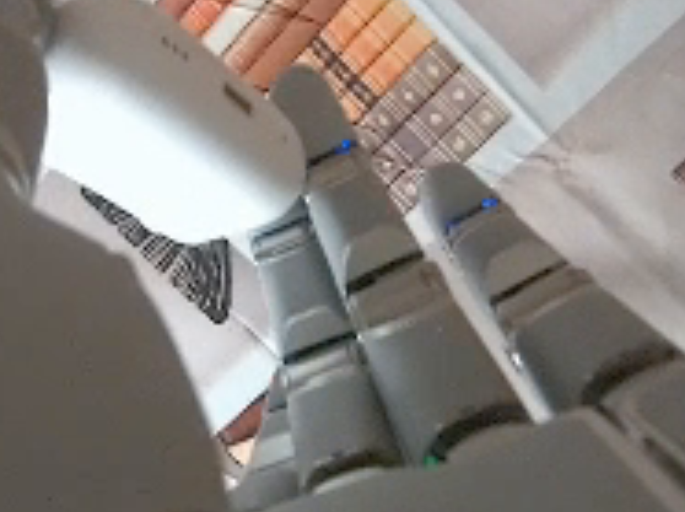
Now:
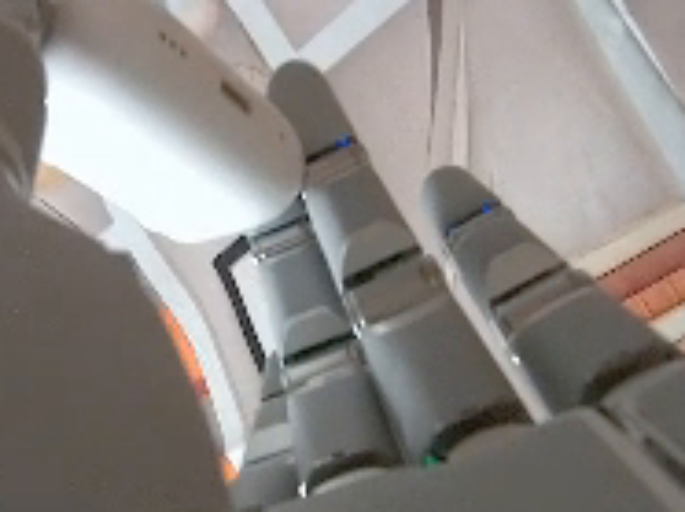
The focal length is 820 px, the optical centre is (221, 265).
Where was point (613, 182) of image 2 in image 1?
out of view
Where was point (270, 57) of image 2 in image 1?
out of view
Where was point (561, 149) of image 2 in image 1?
out of view
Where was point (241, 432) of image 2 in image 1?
out of view
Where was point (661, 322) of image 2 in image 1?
out of view
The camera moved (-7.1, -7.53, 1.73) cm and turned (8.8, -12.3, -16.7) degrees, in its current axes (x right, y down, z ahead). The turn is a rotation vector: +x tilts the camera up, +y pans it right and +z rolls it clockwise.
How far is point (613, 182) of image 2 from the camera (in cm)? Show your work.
Match in image 1: out of view, so can't triangulate
Estimated depth ≈ 38.9 cm
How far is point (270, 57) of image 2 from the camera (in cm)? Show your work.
Match in image 1: out of view, so can't triangulate
Estimated depth ≈ 47.0 cm
